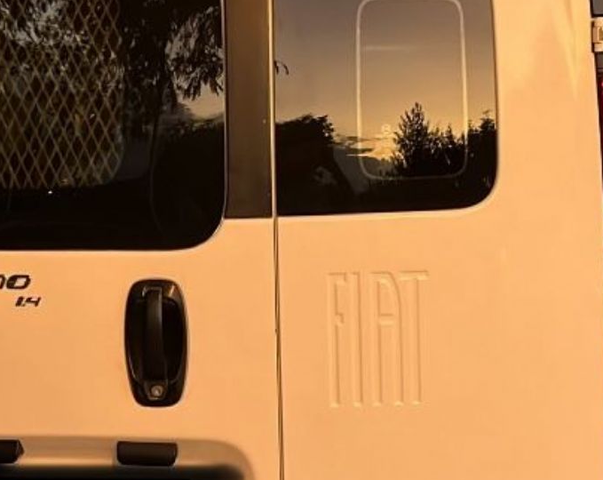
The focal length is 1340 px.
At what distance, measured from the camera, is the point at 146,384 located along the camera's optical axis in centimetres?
267

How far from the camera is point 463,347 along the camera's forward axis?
105 inches

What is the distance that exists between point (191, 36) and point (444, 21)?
498 millimetres

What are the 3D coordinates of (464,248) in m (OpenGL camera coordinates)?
(0.32, -0.02, -2.64)

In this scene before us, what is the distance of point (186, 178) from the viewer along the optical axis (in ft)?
8.69

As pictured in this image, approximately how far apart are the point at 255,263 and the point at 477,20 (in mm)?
643

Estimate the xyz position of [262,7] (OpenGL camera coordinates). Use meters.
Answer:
(-0.08, 0.46, -2.62)

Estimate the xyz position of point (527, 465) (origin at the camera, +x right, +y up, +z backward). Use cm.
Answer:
(45, -45, -271)

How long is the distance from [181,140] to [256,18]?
0.28 m

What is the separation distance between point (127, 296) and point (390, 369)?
1.77ft

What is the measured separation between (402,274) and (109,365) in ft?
2.00

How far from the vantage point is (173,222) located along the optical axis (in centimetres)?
265

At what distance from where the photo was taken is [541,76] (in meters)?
2.64

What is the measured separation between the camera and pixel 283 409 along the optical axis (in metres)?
2.67

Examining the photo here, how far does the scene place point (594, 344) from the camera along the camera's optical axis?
2.70 meters

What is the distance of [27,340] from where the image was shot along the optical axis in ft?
8.75

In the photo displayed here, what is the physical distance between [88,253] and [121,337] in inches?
7.0

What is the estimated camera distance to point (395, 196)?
2.65m
